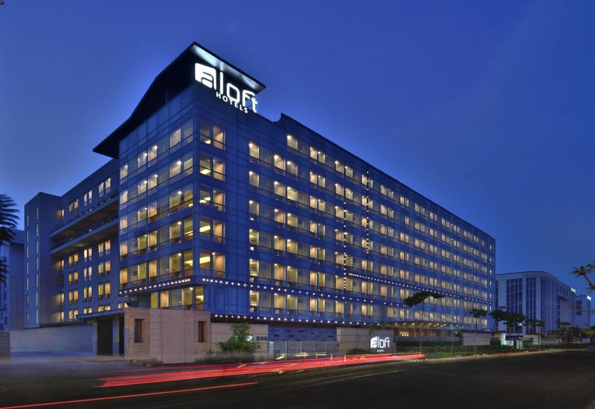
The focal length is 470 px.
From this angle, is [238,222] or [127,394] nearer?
[127,394]

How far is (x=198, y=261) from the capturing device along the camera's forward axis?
4797 cm

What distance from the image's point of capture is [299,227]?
62562 millimetres

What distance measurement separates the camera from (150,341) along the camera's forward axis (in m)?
37.6

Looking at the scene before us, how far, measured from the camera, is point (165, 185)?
53.6 m

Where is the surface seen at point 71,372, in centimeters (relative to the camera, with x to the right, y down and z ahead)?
(-1450, 1076, 3028)

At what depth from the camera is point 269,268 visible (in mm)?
56656

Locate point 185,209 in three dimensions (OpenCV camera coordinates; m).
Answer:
(-11.92, 0.49, 50.00)

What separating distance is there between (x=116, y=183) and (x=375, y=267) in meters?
42.7

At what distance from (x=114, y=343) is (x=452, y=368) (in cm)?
2988

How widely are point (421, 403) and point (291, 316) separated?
127 feet

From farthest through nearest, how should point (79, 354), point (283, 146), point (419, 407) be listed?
point (283, 146), point (79, 354), point (419, 407)

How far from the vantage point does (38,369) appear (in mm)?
31859

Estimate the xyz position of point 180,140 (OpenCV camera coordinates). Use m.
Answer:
(-12.99, -7.03, 52.19)

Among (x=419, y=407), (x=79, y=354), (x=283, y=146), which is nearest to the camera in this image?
(x=419, y=407)

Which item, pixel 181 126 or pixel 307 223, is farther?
pixel 307 223

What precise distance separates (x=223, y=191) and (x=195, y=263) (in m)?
8.67

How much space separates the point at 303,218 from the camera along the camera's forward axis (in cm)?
6338

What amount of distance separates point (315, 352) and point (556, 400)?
28763 millimetres

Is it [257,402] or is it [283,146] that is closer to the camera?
[257,402]

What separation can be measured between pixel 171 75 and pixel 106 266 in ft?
106

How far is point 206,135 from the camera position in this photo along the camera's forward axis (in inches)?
1998

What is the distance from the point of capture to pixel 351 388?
25.5m
